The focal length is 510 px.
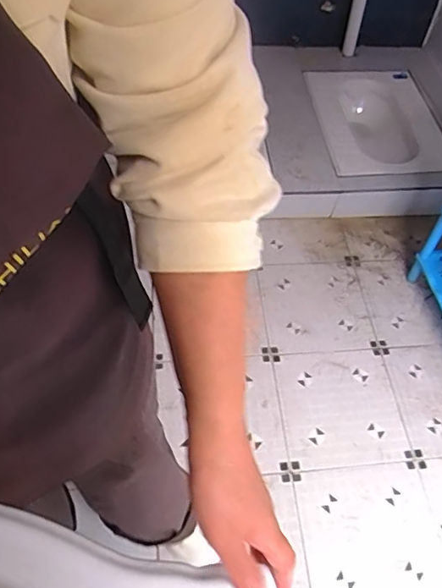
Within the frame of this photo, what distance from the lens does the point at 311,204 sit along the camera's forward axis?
1.59 metres

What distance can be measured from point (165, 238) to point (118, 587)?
247 mm

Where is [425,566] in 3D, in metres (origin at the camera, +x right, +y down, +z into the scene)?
(0.418, 0.557, 1.044)

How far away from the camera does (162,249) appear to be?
0.33 metres

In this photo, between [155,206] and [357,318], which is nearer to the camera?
[155,206]

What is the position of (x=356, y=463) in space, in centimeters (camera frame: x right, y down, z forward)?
(31.3, 38.9, 117.5)

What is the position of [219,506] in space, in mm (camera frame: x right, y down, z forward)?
(0, 134, 329)

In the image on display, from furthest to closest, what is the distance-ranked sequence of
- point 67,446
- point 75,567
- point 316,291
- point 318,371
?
point 316,291, point 318,371, point 67,446, point 75,567

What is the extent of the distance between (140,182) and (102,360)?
225 mm

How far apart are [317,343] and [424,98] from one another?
1076 millimetres

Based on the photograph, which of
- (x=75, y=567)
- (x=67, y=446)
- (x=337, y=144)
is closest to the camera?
(x=75, y=567)

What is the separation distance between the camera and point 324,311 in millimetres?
1403

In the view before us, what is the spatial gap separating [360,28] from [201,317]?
1.87m

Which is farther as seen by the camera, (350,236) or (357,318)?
(350,236)

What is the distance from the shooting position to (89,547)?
38.4 cm

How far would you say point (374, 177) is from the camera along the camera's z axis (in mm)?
1541

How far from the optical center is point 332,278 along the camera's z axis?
148.2 centimetres

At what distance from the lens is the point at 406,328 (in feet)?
4.55

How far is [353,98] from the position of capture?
6.190ft

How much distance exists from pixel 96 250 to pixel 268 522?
232 mm

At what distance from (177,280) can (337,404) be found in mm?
1026

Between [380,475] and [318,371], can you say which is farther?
[318,371]

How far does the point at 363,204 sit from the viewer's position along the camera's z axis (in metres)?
1.55
